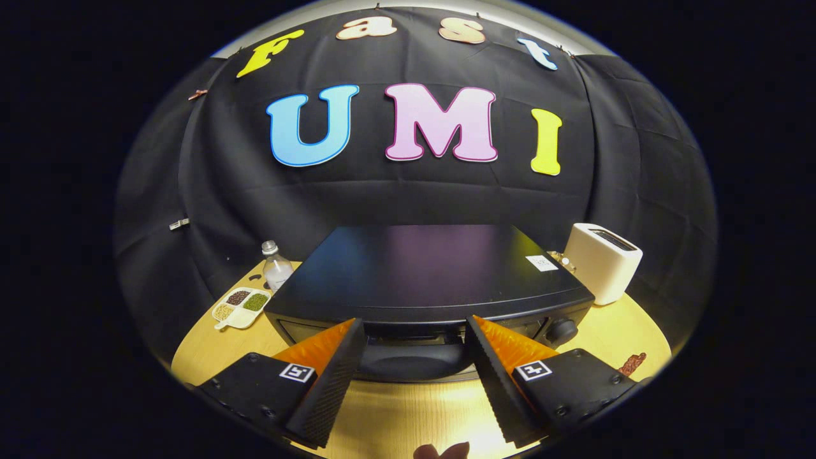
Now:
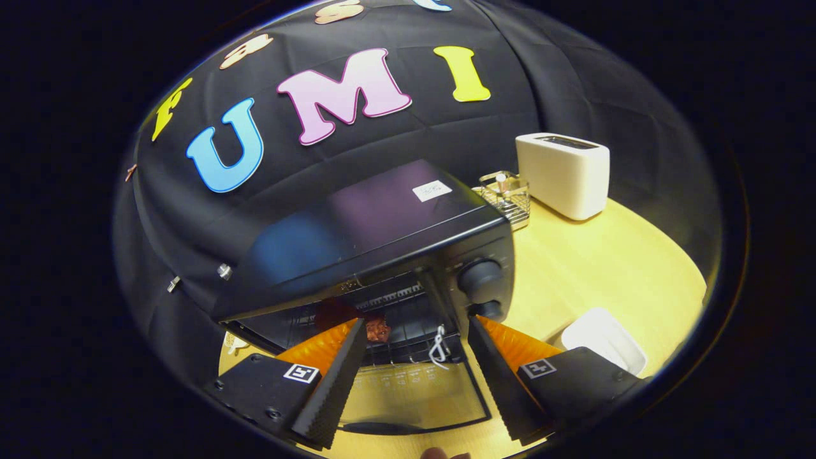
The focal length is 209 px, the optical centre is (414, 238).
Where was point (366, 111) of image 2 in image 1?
[456, 150]
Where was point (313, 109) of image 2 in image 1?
[411, 127]
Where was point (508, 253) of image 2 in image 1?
[580, 318]
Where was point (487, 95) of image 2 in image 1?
[557, 171]
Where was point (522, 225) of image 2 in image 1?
hidden
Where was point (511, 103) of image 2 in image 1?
[572, 184]
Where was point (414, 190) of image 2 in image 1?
[528, 258]
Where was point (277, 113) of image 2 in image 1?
[376, 114]
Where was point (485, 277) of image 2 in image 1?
[569, 330]
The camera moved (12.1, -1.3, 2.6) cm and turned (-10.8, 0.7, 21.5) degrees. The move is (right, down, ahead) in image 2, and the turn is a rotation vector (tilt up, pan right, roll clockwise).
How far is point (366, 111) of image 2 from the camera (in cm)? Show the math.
In image 1: (456, 150)
Lens distortion: too large to triangulate
Depth by eye: about 48.0 cm
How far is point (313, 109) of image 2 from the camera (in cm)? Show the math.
In image 1: (411, 127)
Lens distortion: too large to triangulate
Depth by eye: about 43.3 cm
